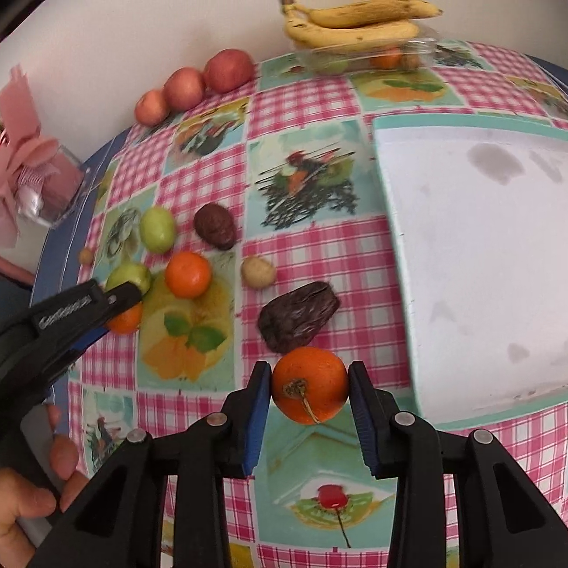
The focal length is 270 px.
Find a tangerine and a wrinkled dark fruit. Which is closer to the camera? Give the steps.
Tangerine: pixel (309, 379), depth ≈ 10.4 cm
Wrinkled dark fruit: pixel (294, 316), depth ≈ 15.7 cm
Compare the depths: 10.4 < 15.7
Closer to the camera: tangerine
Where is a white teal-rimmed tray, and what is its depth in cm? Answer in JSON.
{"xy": [527, 269], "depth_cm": 14.6}
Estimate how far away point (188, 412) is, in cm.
18.8
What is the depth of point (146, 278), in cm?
21.7
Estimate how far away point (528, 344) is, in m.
0.136
